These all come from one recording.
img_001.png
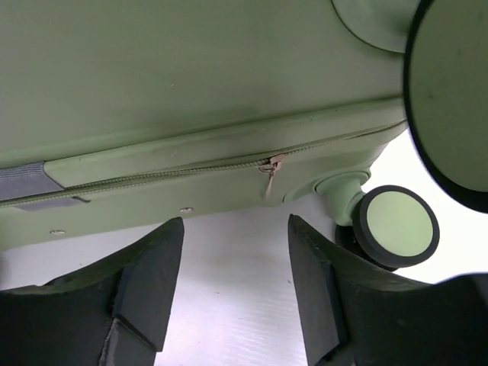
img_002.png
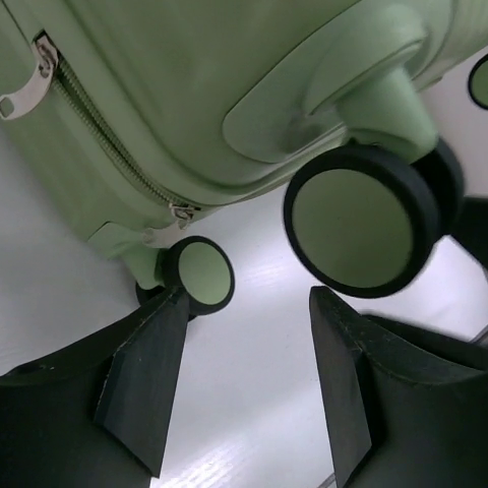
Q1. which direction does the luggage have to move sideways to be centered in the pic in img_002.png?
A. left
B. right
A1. B.

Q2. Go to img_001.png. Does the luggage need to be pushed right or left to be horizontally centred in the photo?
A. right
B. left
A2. A.

